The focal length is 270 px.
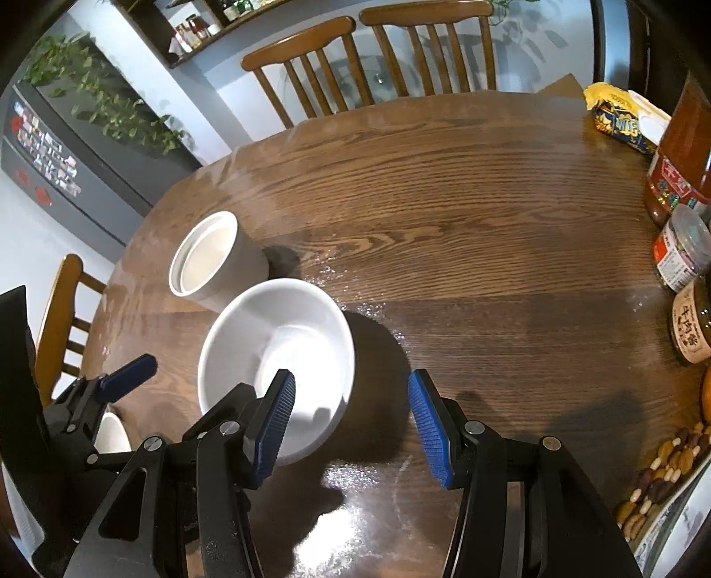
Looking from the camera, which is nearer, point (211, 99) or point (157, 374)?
point (157, 374)

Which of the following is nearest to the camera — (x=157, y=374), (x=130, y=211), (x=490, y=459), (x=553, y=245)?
(x=490, y=459)

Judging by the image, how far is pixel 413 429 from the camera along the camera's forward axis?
15.1 cm

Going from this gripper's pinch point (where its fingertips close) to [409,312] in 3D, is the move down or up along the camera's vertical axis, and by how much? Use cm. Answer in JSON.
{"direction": "up", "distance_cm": 3.0}

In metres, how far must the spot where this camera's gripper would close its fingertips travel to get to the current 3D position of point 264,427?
0.058

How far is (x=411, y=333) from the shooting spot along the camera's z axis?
0.580ft

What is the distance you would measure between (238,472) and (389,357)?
0.411 ft

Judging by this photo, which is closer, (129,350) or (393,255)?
(393,255)

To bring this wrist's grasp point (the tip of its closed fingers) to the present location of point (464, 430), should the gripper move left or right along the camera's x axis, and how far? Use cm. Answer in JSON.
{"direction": "right", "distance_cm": 3.6}

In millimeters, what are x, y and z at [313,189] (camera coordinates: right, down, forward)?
(-42, -124, 278)

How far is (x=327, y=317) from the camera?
0.160 meters

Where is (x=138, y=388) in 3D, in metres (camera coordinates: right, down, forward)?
(-0.273, 0.108, 0.257)

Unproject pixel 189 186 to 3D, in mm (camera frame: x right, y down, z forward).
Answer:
(-326, -234, 441)

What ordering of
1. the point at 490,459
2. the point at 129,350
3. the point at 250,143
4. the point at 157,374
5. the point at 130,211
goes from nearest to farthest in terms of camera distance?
the point at 490,459 → the point at 157,374 → the point at 129,350 → the point at 250,143 → the point at 130,211

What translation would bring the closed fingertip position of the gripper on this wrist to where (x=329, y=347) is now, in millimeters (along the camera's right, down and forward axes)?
(-17, -7, 54)

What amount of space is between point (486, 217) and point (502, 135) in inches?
5.19

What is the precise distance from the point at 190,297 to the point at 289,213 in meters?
0.139

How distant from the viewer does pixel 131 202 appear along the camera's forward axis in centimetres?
84.2

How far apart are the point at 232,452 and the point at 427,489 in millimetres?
121

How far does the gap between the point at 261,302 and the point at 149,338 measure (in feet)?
0.770

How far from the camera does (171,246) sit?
0.357m

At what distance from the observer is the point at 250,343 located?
19.3 centimetres

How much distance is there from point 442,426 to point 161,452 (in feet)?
0.302

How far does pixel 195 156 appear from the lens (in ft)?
3.631

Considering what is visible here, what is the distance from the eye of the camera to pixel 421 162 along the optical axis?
0.242 metres

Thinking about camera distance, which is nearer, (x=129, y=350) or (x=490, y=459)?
(x=490, y=459)

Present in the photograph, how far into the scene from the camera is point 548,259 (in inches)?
6.33
